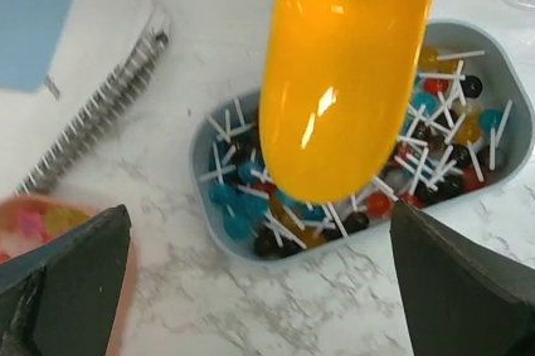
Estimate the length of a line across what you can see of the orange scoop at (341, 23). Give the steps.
Real size ≈ 5.8 cm
Endpoints: (275, 10), (422, 39)
Apparent size = √((422 - 275)² + (39 - 10)²) = 150 px
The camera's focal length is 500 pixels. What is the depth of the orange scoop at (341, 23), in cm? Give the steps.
Depth = focal length × real size / apparent size = 500 × 5.8 / 150 = 19.3 cm
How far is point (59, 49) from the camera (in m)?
0.364
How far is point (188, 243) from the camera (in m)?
0.328
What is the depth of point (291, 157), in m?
0.204
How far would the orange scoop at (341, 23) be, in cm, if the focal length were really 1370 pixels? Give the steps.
Depth = focal length × real size / apparent size = 1370 × 5.8 / 150 = 53.0 cm
